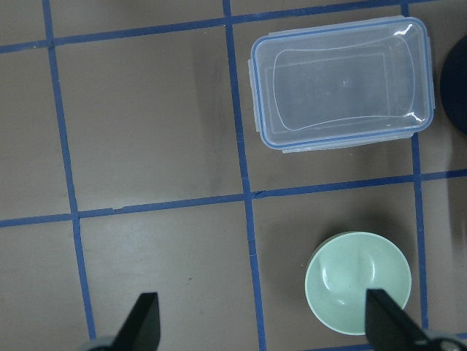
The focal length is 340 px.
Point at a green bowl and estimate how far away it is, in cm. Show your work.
Location: (354, 262)
Opposite edges: (311, 309), (400, 250)
Size in pixels = sqrt((400 - 311)^2 + (309 - 250)^2) = 107 px
Actual size ≈ 13.6 cm
Depth = focal length * actual size / size in pixels = 340 * 13.6 / 107 = 43.2 cm
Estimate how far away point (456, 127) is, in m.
0.46
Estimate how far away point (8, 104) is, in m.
0.47
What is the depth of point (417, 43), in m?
0.38
